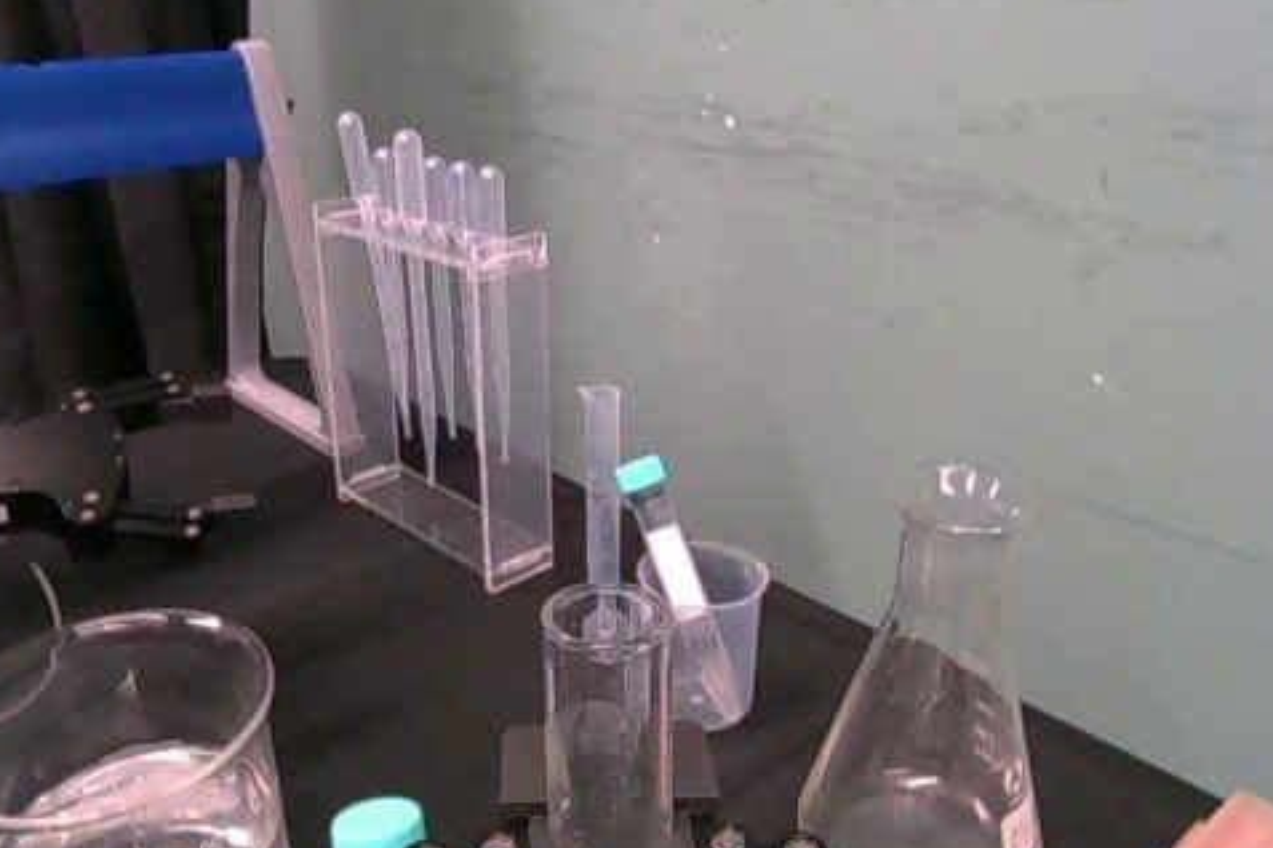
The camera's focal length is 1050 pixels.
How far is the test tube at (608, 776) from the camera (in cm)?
14.6
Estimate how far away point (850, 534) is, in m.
0.858
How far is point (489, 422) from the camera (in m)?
0.537
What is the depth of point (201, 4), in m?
0.976
